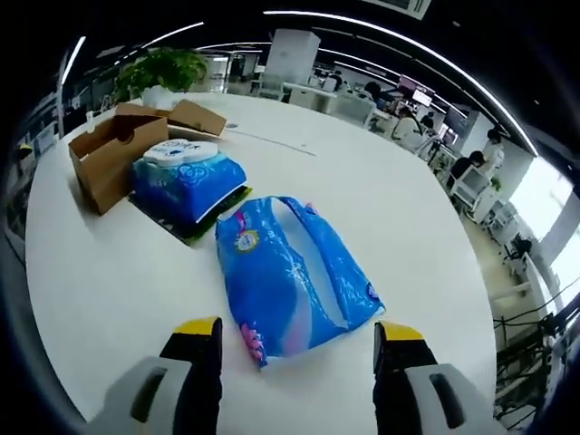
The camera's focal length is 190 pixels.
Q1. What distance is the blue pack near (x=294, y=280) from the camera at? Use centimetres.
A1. about 10.8 cm

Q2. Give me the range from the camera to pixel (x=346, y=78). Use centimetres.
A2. about 435.3 cm

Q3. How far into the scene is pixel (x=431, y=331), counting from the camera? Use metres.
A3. about 0.162 m

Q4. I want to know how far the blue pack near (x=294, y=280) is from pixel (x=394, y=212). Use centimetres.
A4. about 27.5 cm

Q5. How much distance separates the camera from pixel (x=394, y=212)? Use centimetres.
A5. about 31.2 cm

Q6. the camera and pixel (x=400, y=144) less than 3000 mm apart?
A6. yes

